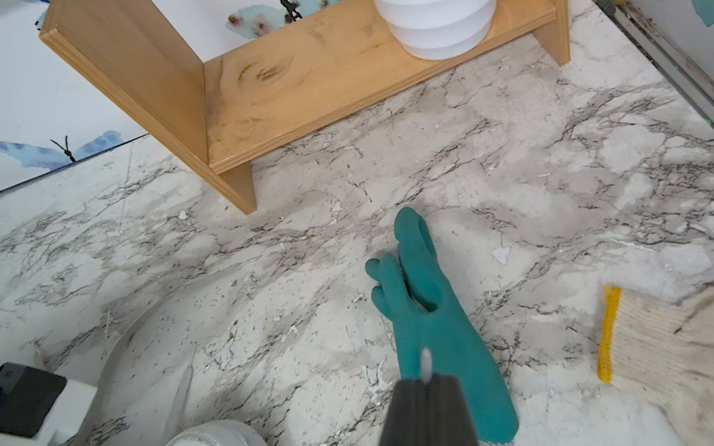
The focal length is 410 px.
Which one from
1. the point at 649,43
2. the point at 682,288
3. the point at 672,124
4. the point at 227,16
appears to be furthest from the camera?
the point at 227,16

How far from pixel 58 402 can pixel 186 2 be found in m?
0.38

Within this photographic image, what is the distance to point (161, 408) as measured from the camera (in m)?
0.39

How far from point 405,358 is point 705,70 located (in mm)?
419

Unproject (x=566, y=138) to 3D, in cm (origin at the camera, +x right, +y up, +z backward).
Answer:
(19.9, 7.4, -35.8)

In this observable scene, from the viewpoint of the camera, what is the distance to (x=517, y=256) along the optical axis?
331mm

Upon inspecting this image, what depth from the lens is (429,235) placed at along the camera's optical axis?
1.181 feet

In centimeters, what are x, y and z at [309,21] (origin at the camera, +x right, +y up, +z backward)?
(-4.9, 20.6, -43.8)

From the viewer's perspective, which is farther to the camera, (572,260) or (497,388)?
(572,260)

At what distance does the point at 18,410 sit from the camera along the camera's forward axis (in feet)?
0.86

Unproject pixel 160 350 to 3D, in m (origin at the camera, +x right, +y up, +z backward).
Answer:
(-0.171, -0.103, -0.414)

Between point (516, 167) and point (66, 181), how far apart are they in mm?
553

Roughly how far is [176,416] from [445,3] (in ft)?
1.23

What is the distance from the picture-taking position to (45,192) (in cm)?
57.9

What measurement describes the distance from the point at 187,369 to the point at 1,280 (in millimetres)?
286

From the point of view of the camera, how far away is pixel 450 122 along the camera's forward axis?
412 millimetres

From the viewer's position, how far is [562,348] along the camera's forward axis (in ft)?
0.96

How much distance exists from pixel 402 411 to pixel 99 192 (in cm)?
56.2

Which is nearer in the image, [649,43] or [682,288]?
[682,288]

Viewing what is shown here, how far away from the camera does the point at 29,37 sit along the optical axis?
0.48 m

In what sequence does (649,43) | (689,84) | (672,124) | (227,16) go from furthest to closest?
(227,16), (649,43), (689,84), (672,124)

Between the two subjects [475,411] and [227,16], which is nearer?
[475,411]

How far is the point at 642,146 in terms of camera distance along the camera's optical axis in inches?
12.98
